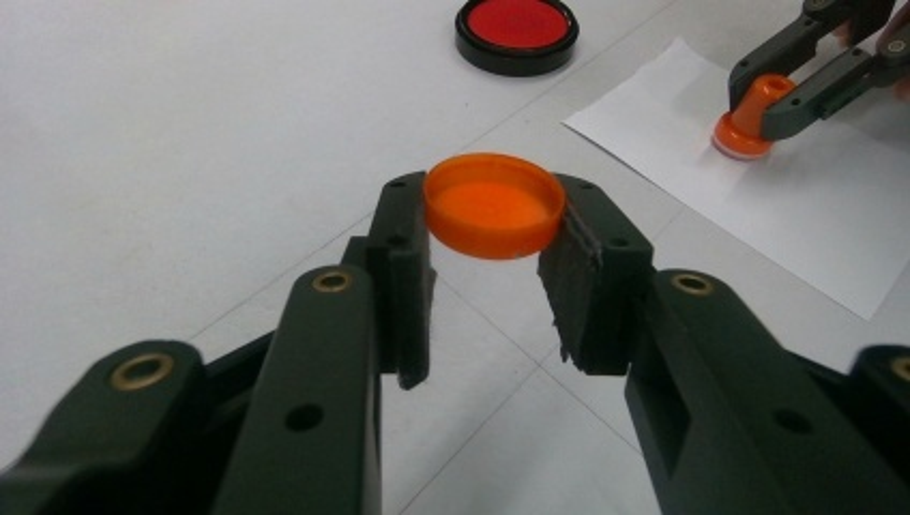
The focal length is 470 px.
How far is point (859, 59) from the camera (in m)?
0.181
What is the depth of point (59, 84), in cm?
23.9
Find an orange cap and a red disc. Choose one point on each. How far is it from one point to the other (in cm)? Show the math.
Orange cap: pixel (737, 140), depth ≈ 21.2 cm
Red disc: pixel (516, 24), depth ≈ 25.8 cm
Gap across the image ≈ 12.2 cm
Depth gap = 25.8 - 21.2 = 4.6 cm
Distance = sqrt(gap across the image^2 + depth gap^2) = sqrt(12.2^2 + 4.6^2) = 13.0 cm
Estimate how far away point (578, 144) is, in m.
0.223
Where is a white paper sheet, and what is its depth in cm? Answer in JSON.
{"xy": [810, 202], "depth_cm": 20.5}
